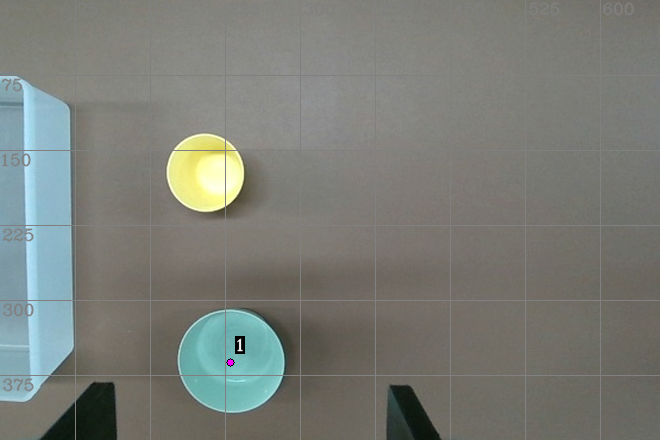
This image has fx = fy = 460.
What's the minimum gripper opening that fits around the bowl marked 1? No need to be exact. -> around 12 cm
